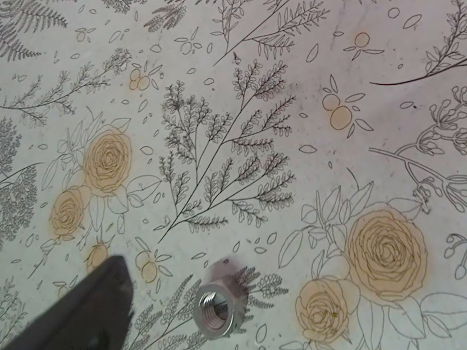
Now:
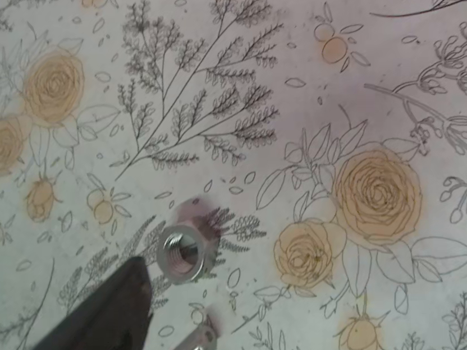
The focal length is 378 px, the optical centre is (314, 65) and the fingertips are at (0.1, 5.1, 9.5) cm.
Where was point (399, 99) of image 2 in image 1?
[401, 161]
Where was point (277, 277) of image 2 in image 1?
[299, 333]
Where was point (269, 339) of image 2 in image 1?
out of view
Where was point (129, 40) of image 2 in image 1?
[167, 117]
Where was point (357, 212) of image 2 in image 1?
[368, 270]
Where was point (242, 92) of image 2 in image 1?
[263, 160]
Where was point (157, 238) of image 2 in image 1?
[194, 296]
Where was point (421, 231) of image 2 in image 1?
[428, 287]
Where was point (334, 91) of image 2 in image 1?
[342, 155]
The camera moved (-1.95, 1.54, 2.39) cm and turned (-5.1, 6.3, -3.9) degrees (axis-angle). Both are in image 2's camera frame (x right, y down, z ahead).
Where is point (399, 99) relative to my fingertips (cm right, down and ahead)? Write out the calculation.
In image 1: (401, 161)
Lens distortion: small
Without the rotation = (401, 161) rotated by (5.1, -6.3, 3.9) degrees = (352, 129)
Shift in x = 352 - 399 = -47 px
Pixels from centre = 352 - 314 = 38 px
Depth = (focal length × move right - pixels from centre × move ahead) / shift = (378 × (-1.95) - 38 × 2.39) / (-47) = (-737.1 - 90.82) / (-47) = -827.92 / (-47) = 17.6 cm
Right of the camera = (x - centre x) × depth / focal length = (399 - 314) × 17.6 / 378 = 4.0 cm
Down from the camera = (y - centre y) × depth / focal length = (99 - 65) × 17.6 / 378 = 1.6 cm
Offset = (right, down, depth) - fingertips = (4.0, 1.6, 17.6) - (0.1, 5.1, 9.5) = (3.9, -3.5, 8.1) cm
Between the fingers? no
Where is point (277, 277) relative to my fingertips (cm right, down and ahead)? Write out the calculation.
In image 1: (299, 333)
Lens distortion: small
Without the rotation = (299, 333) rotated by (5.1, -6.3, 3.9) degrees = (243, 285)
Shift in x = 243 - 277 = -34 px
Pixels from centre = 243 - 314 = -71 px
Depth = (focal length × move right - pixels from centre × move ahead) / shift = (378 × (-1.95) - (-71) × 2.39) / (-34) = (-737.1 - (-169.69)) / (-34) = -567.41 / (-34) = 16.7 cm
Right of the camera ≈ -1.6 cm
Down from the camera ≈ 8.8 cm
Offset = (right, down, depth) - fingertips = (-1.6, 8.8, 16.7) - (0.1, 5.1, 9.5) = (-1.7, 3.7, 7.2) cm
Between the fingers? no
